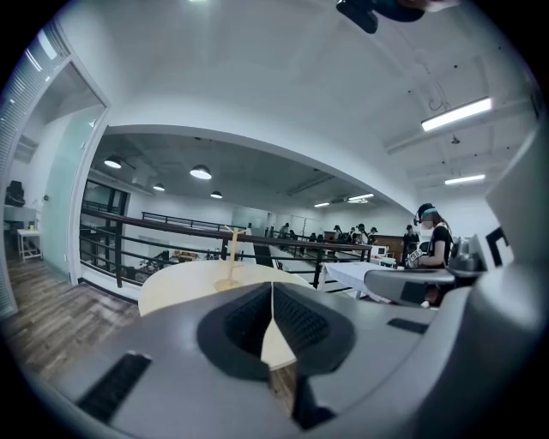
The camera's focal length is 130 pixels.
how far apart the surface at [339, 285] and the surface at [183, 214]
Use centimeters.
675.7cm
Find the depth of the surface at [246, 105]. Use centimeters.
140.4cm
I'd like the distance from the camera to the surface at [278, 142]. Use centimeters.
152.0cm
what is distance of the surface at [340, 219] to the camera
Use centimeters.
637.2cm
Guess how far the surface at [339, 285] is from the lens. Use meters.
2.179m
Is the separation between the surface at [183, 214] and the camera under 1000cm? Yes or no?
Yes
